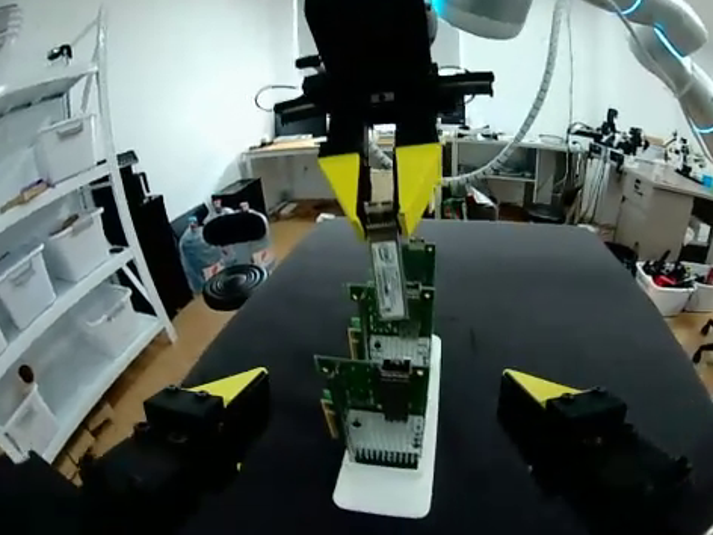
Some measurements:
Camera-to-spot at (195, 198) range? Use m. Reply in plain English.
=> Its depth is about 2.249 m.
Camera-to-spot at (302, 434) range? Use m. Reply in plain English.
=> Its depth is about 0.281 m.
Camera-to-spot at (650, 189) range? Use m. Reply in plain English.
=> Its depth is about 1.198 m.
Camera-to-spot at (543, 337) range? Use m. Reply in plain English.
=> Its depth is about 0.358 m.
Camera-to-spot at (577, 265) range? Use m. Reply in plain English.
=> Its depth is about 0.493 m.
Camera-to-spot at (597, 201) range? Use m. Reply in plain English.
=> Its depth is about 1.932 m.
